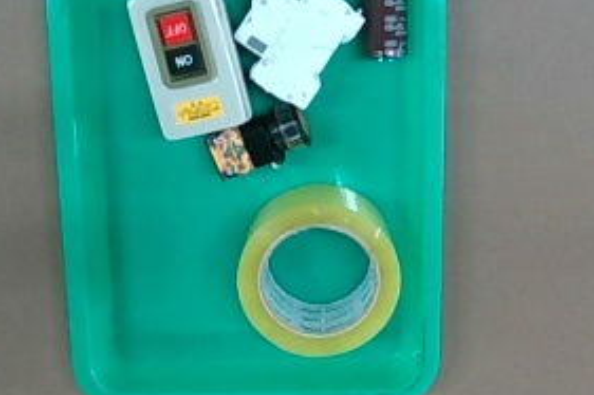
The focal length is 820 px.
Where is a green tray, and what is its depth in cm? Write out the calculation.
Position in the image: (153, 224)
Opposite edges: (60, 177), (442, 177)
Span in pixels = 442 - 60 = 382 px
Physical span ~ 26.2 cm
Depth = focal length * physical span / span in pixels = 820 * 26.2 / 382 = 56.2 cm
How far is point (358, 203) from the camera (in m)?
0.57
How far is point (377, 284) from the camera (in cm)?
56.0
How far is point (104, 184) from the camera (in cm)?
58.6
